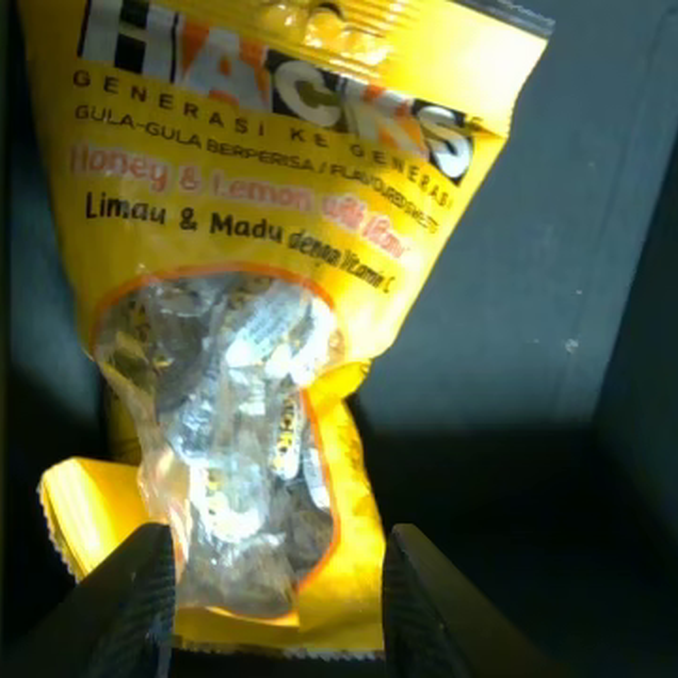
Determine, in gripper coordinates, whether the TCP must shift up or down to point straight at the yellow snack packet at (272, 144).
Up.
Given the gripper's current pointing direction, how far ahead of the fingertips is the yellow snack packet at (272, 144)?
Roughly 5.6 cm.
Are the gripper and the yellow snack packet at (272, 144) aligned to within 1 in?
No.
